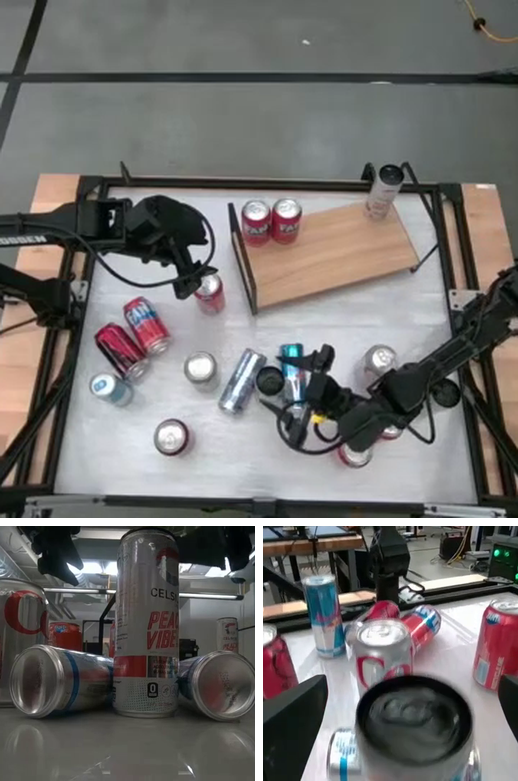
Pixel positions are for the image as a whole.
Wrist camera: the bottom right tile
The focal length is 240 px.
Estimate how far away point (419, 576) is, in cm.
360.3
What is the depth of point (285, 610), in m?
0.577
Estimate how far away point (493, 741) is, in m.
0.278
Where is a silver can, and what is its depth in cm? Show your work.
Pixel: (414, 726)
Edge pixels: (355, 727), (473, 727)
Size in pixels = 473 - 355 = 118 px
Real size ≈ 5.3 cm
Distance from the camera = focal length * real size / size in pixels = 240 * 5.3 / 118 = 10.8 cm
